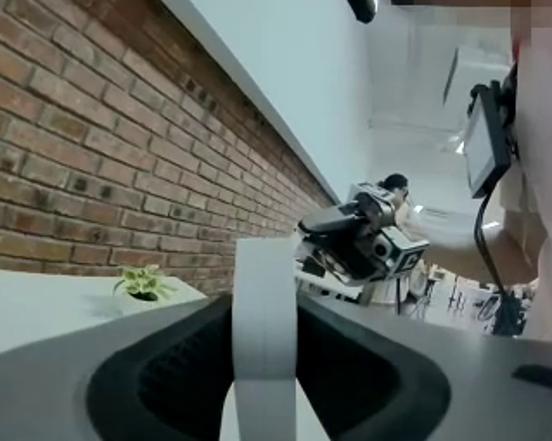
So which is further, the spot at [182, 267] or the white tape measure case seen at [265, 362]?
The spot at [182, 267] is the farther one.
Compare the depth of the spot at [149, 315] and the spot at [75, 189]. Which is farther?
My answer is the spot at [75, 189].
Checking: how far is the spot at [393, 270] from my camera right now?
It's roughly 35.4 cm from the lens.
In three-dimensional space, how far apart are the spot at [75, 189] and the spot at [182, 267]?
Looks like 53.4 cm.
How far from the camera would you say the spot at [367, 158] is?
Close to 406.1 cm.
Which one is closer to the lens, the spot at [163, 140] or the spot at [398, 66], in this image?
The nearer one is the spot at [163, 140].
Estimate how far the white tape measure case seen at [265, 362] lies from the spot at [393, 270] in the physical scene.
Roughly 30.4 cm.
